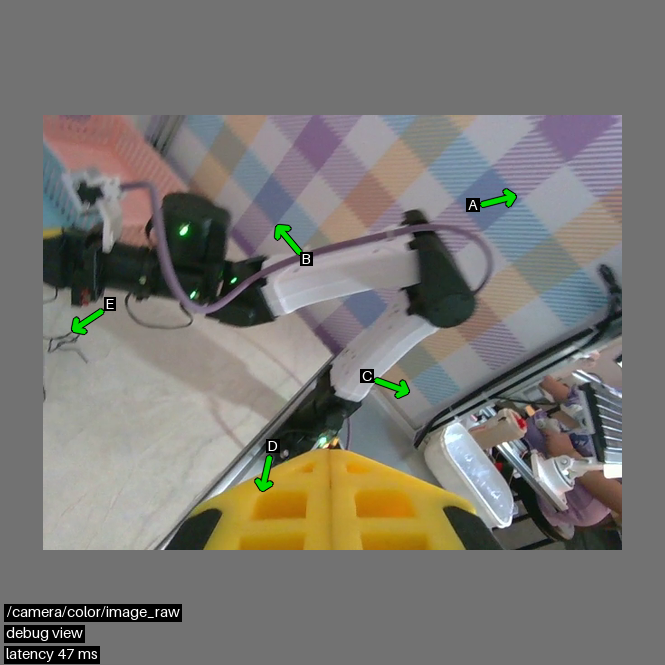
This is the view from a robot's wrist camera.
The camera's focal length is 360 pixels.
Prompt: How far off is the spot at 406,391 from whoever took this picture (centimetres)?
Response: 91.5

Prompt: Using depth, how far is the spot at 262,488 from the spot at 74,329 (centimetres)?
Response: 54.5

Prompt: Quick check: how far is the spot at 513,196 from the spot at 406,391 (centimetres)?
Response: 50.2

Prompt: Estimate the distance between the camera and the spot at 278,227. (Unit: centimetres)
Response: 90.7

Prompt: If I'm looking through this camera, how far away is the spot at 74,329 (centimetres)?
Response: 49.4

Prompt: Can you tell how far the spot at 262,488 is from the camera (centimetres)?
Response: 7.1

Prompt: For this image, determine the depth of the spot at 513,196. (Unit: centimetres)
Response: 68.0

